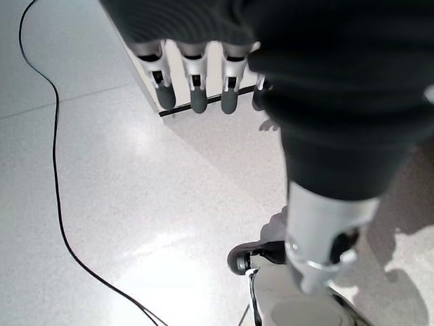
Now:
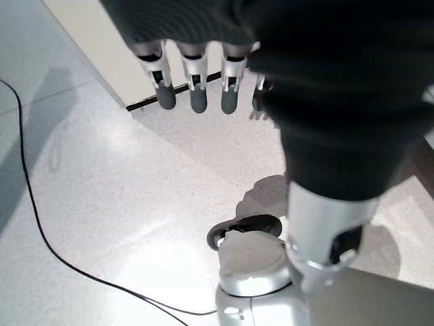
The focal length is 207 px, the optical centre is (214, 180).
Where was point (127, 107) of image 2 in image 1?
[160, 113]
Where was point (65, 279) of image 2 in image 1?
[78, 281]
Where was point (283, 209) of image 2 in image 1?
hidden
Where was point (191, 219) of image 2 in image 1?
[213, 235]
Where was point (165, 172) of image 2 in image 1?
[190, 182]
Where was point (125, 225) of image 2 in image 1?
[144, 233]
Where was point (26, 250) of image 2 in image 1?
[45, 245]
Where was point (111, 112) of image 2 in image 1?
[144, 116]
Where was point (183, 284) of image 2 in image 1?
[197, 306]
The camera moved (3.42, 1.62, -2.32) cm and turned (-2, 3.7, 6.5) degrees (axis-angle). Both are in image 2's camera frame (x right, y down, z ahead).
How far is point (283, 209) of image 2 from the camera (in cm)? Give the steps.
In image 1: hidden, so can't triangulate
Depth ≈ 49.9 cm
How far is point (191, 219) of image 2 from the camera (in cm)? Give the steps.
In image 1: (213, 235)
Lens distortion: small
Corrected for the turn = (213, 235) rotated by (2, -3.7, -6.5) degrees = (205, 228)
Shift in x = 205 - 191 = 14 px
Pixels from centre = 205 - 214 = -9 px
Depth = (focal length * move right - pixels from centre * move ahead) / shift = (207 * 3.42 - (-9) * (-2.32)) / 14 = (707.94 - 20.88) / 14 = 687.06 / 14 = 49.1 cm
